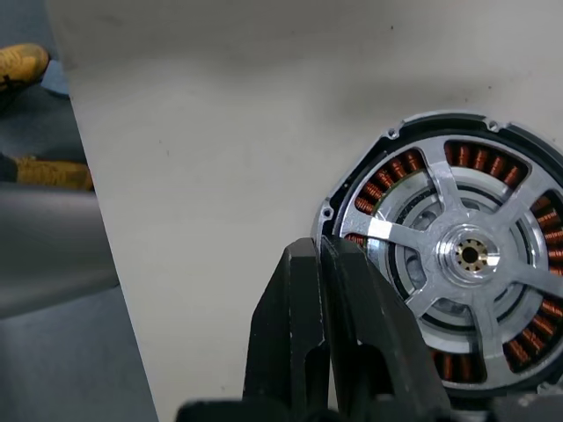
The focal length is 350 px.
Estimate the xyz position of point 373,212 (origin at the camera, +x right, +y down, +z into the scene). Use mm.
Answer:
(32, 1, 116)

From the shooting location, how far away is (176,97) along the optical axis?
15.0cm

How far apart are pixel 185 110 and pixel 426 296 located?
0.118 meters

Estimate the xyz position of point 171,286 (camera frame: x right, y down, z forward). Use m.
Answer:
(-0.041, 0.030, 0.136)

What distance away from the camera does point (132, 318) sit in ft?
0.435

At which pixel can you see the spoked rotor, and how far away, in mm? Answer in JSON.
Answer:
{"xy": [464, 254], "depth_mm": 108}

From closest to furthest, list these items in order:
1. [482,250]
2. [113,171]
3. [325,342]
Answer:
1. [325,342]
2. [482,250]
3. [113,171]

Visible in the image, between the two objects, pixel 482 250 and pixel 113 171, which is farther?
pixel 113 171

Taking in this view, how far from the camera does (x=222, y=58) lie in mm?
152

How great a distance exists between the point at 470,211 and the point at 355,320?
6.9 centimetres

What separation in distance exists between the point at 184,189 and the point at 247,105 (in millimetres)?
45

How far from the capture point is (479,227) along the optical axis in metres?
0.109

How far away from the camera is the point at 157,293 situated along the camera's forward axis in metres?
0.135

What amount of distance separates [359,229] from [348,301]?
4.8cm

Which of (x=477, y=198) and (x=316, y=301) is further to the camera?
(x=477, y=198)

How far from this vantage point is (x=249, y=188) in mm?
143

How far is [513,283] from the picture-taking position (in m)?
0.108

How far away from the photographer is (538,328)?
105 mm

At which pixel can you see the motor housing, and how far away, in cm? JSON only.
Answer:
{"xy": [519, 163], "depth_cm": 11.4}
